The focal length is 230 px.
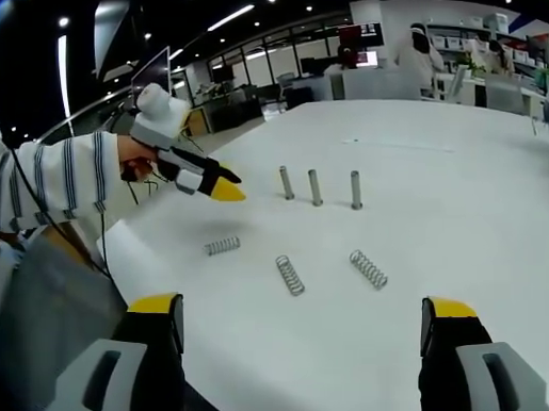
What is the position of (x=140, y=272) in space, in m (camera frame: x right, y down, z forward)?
(-0.231, 0.113, 0.325)

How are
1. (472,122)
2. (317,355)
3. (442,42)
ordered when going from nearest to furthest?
(317,355)
(472,122)
(442,42)

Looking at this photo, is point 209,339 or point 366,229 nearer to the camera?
point 209,339

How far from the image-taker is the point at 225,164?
0.628 m

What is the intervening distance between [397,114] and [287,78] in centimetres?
506.8

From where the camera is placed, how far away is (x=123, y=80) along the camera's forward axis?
4.225m

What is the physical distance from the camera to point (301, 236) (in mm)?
302

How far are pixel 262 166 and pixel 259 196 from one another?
5.62 inches

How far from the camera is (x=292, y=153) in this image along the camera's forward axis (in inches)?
22.12

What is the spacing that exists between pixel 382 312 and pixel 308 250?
0.401 feet

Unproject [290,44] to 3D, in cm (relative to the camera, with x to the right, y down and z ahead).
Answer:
(29.7, -408.5, 466.5)

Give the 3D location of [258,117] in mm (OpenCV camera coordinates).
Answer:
(-397, -2017, 4932)

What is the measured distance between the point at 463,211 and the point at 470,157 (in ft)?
0.713

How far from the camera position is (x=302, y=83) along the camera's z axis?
4414mm

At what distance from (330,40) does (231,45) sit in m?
2.561

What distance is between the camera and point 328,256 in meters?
0.260

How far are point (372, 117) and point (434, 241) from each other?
1.973ft

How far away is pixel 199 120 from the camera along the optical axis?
481.2cm

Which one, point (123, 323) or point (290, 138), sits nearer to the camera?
point (123, 323)

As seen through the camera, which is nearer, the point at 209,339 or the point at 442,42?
the point at 209,339

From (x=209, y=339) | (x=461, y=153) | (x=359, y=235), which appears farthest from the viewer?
(x=461, y=153)

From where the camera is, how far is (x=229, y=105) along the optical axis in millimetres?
4735

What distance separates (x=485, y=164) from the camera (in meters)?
0.306
